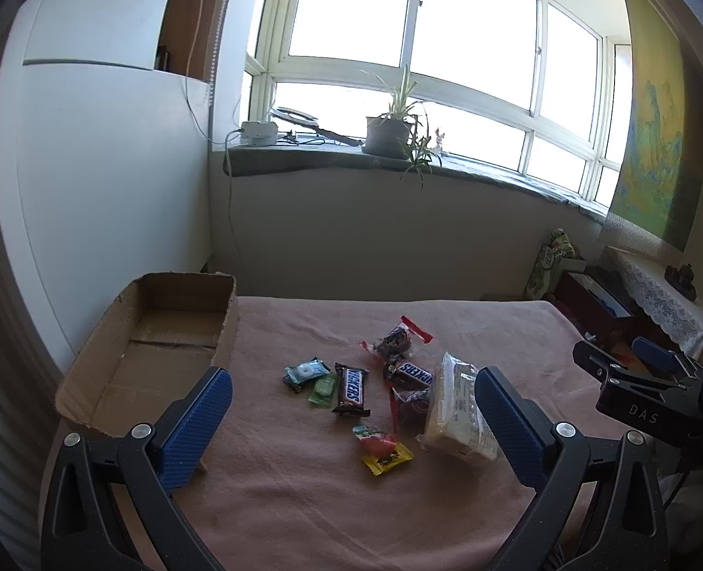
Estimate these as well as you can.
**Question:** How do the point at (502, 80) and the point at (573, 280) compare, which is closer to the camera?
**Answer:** point at (573, 280)

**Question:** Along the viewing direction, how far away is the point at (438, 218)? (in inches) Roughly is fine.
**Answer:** 33

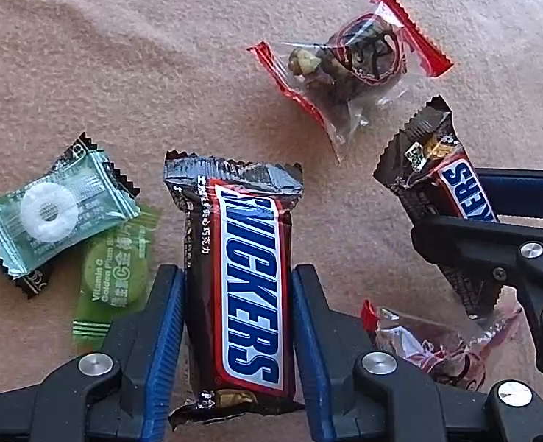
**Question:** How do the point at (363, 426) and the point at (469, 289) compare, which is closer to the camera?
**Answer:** point at (363, 426)

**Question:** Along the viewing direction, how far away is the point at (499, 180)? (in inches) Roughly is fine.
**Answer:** 6

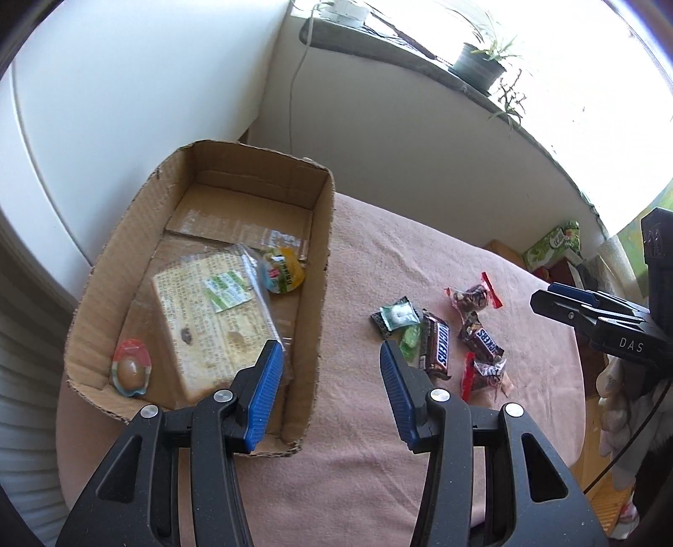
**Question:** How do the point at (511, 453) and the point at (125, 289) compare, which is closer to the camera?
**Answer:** point at (511, 453)

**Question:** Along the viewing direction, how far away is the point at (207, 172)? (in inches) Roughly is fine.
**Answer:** 10

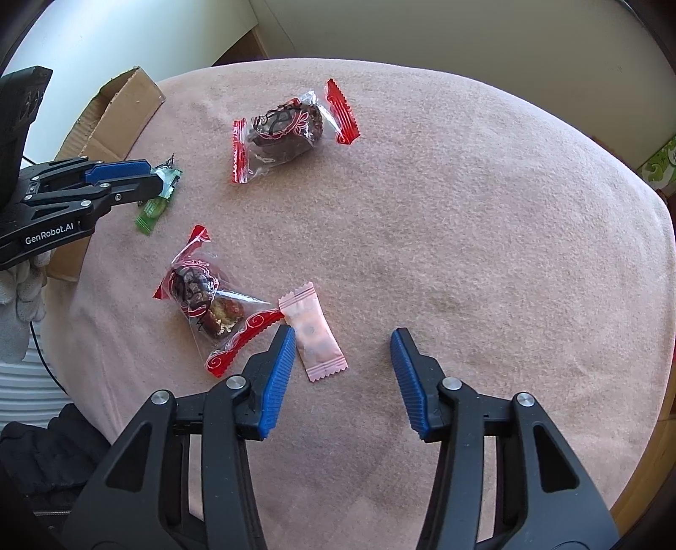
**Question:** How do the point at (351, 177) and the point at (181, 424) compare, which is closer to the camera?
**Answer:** point at (181, 424)

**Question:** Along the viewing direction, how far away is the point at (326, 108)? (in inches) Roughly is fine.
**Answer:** 5

